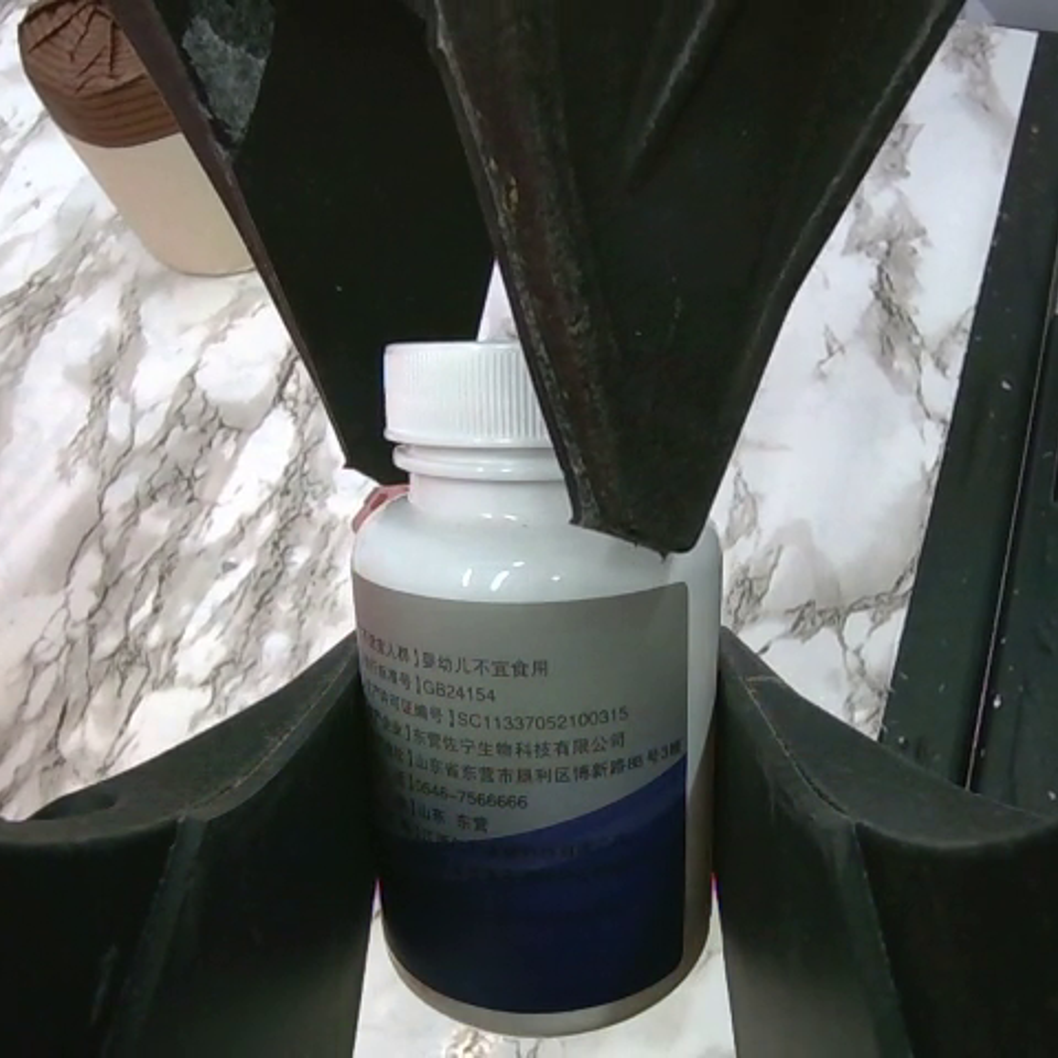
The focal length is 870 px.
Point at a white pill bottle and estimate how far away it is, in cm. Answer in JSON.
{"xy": [530, 772], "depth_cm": 10.0}
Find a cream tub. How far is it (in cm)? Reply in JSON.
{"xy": [131, 133], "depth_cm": 38.3}
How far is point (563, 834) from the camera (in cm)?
10.2
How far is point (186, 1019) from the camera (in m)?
0.071
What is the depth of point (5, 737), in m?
0.338
